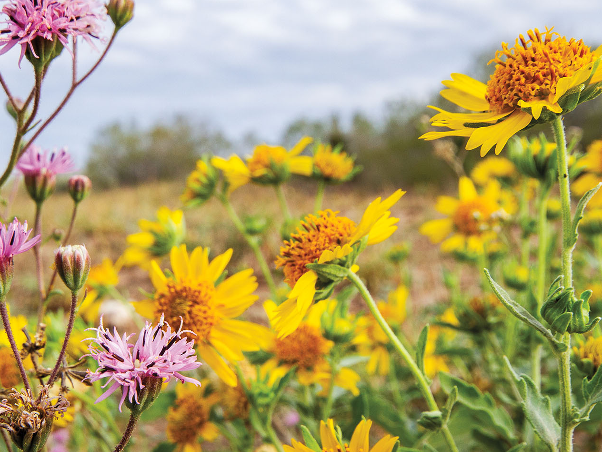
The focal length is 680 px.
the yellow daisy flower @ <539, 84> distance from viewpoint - 12.4 cm.
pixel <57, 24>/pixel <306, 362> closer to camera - Pixel <57, 24>.
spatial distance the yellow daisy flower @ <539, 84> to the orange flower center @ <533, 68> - 0.4 cm.
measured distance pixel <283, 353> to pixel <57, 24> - 9.4 cm.
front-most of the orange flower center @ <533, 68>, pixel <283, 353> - The orange flower center @ <533, 68>.
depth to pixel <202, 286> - 15.1 cm.
